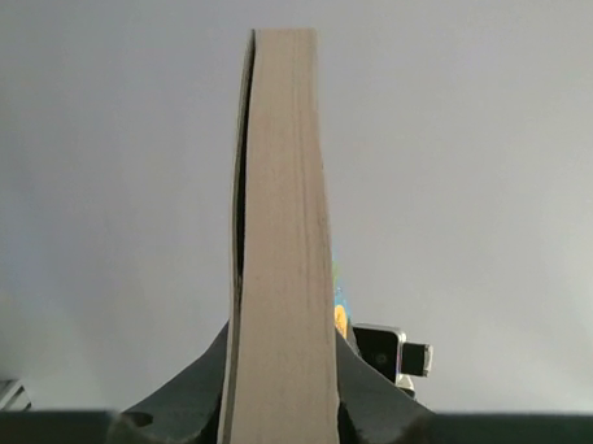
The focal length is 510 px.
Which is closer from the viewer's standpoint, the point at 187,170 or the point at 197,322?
the point at 187,170

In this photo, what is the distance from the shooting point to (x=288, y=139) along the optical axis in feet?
0.353

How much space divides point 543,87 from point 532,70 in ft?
0.078

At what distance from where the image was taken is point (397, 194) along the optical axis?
629mm

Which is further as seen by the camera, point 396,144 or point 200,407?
point 396,144

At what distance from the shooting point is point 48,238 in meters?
0.636

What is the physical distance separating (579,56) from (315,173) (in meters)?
0.596

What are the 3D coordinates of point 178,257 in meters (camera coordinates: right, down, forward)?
(-0.153, 0.047, 0.652)

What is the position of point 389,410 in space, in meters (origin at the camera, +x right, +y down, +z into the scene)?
(0.015, 0.029, 0.077)

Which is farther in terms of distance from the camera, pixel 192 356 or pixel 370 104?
pixel 192 356

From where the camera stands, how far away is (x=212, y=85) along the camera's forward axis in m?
0.586

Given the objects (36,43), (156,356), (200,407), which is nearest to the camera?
(200,407)

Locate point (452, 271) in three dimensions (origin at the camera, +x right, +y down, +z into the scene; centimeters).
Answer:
(20.5, 6.6, 66.4)

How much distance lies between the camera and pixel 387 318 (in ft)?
2.239

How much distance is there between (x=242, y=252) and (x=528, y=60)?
1.928ft

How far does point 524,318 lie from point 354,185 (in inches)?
12.14

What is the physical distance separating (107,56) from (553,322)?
2.177 ft

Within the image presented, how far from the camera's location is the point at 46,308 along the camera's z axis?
0.668m

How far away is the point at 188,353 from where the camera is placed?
0.698 meters

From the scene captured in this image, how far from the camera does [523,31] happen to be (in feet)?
1.871

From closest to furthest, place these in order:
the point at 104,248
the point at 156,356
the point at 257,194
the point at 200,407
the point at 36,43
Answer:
the point at 200,407, the point at 257,194, the point at 36,43, the point at 104,248, the point at 156,356

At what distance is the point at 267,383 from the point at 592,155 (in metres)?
0.657

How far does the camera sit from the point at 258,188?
100mm
